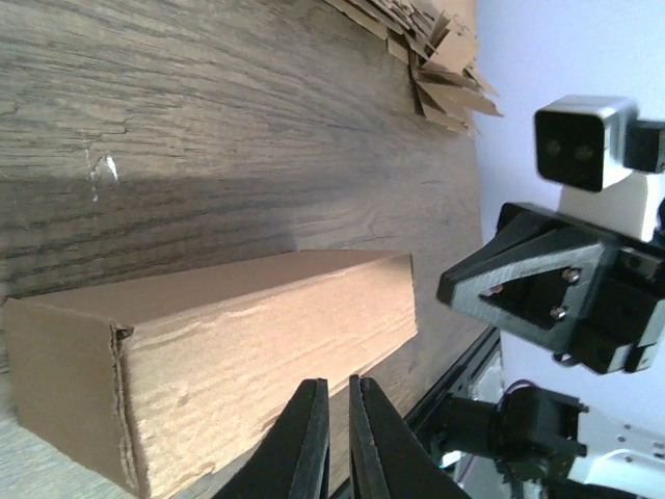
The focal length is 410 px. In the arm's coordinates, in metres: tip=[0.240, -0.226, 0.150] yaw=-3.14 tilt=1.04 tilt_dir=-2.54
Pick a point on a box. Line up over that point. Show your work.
Box: at (153, 378)
Where the gripper would land: (202, 374)
Offset right in the image: about -0.015 m
Offset up in the image: about 0.002 m
Image right, in the arm's axes = (cos(yaw), sin(yaw)) = (cos(-3.14), sin(-3.14)) = (-1.000, -0.002)
Image up, in the arm's axes = (-sin(yaw), cos(yaw)) = (0.002, -1.000)
Move = offset right * image right + offset up * image up = -0.015 * (-1.000, -0.002) + 0.002 * (0.002, -1.000) = (0.015, -0.002) m
Target = tip + move = (0.240, -0.226) + (0.015, -0.002) = (0.255, -0.228) m
Length of the move = sqrt(0.015^2 + (-0.002)^2) = 0.015 m
Already lined up (within 0.02 m)? 0.015 < 0.02, so yes
